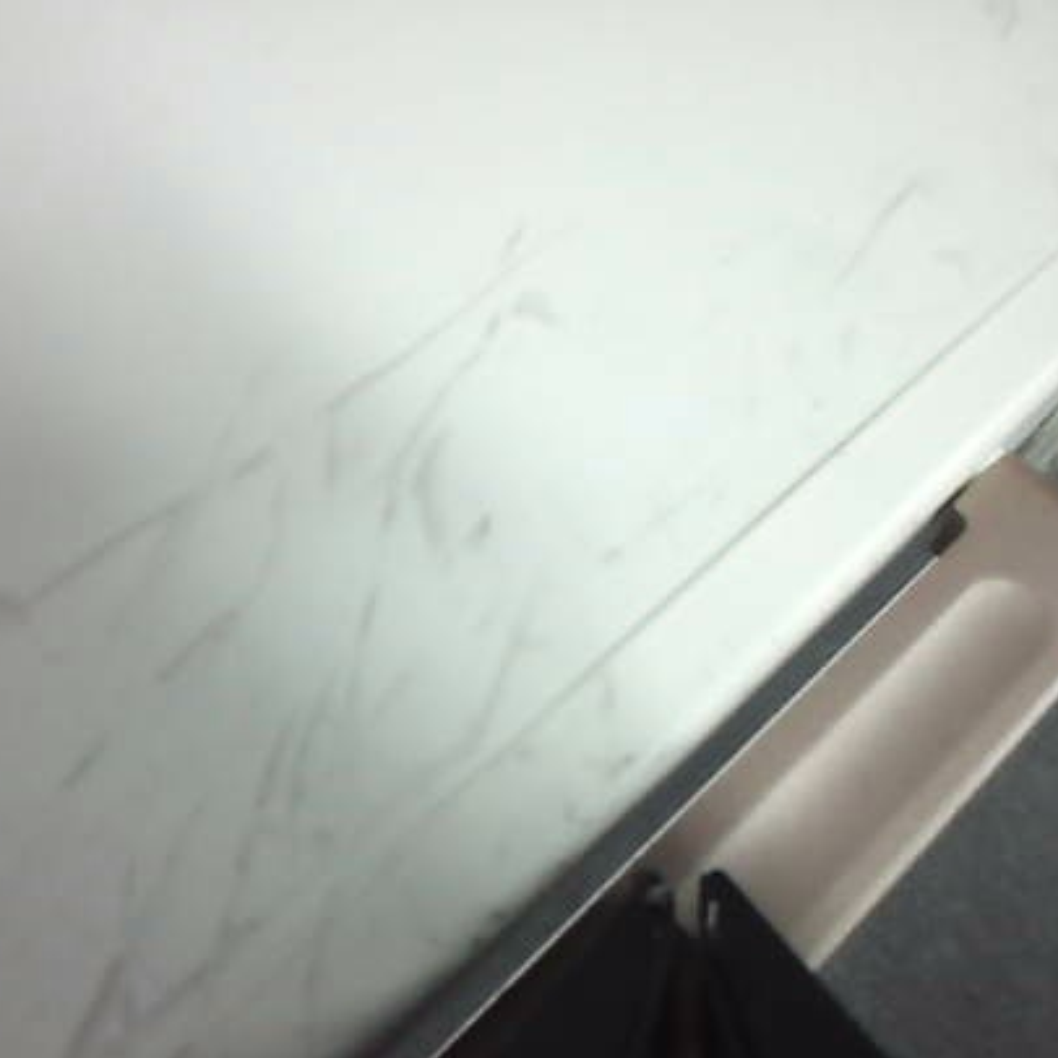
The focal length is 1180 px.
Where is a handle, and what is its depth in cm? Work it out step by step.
Pixel: (926, 728)
Endpoints: (837, 663), (978, 787)
Span in the image = √((978 - 837)² + (787 - 663)²) = 188 px
Actual span ≈ 2.2 cm
Depth = focal length · actual span / span in the image = 1180 · 2.2 / 188 = 13.8 cm
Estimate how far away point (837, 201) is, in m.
0.154
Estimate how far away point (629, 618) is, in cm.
12.8
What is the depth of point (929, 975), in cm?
32.5
